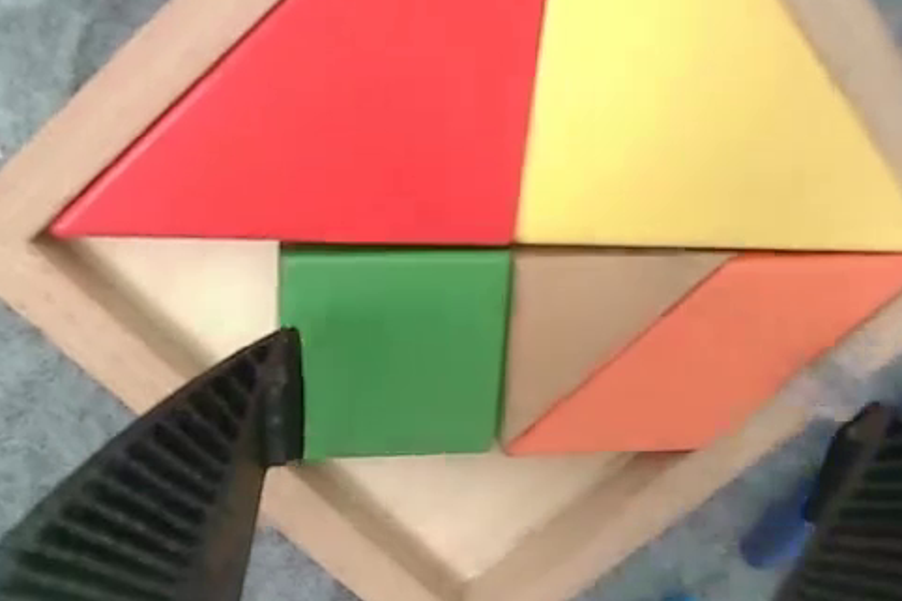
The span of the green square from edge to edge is 3.3 centimetres.
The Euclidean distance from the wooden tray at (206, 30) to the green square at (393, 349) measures 5.7 centimetres.
